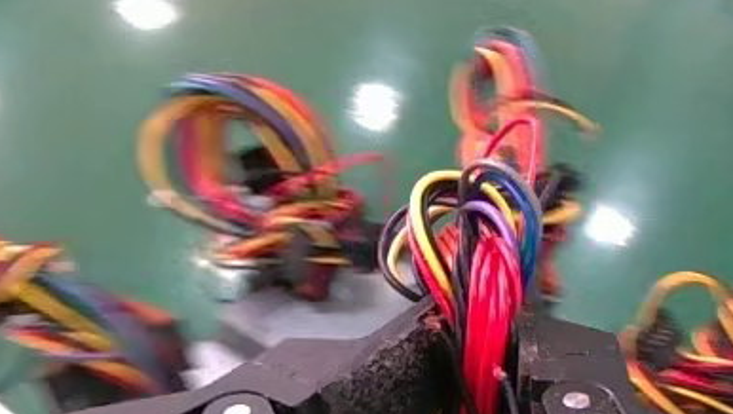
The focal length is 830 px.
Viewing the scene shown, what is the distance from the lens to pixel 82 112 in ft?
6.15

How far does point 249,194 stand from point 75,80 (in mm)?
1743

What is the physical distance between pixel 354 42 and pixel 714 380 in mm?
2088

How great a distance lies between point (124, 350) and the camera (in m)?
0.27

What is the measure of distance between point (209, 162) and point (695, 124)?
2.30 m

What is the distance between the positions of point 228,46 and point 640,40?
53.35 inches

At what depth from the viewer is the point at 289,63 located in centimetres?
217.8

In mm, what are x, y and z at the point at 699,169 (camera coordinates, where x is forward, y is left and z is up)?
(2231, -920, 102)

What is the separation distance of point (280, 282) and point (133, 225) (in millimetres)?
1399

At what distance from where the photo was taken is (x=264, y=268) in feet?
1.06

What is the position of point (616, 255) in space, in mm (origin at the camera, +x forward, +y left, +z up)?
(1902, -587, -114)

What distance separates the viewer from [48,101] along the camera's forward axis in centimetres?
188.2

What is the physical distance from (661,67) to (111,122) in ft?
5.50

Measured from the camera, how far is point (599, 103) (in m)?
2.37

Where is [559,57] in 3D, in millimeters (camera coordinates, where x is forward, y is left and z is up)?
(2507, -585, 446)

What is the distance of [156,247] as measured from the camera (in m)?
1.63

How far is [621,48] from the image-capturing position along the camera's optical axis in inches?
103.66

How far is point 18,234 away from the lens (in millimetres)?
1594
